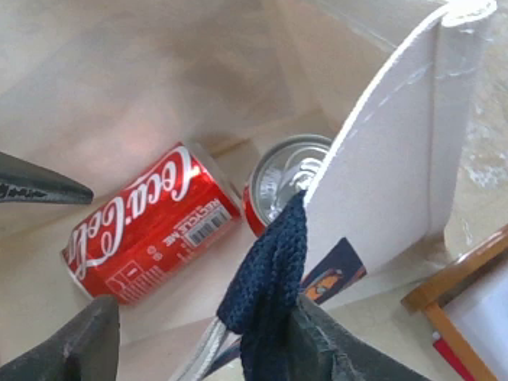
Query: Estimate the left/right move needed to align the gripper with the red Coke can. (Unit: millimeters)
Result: 25mm left.
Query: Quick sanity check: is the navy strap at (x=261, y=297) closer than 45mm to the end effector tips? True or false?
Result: True.
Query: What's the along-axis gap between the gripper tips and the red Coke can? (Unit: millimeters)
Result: 146mm.
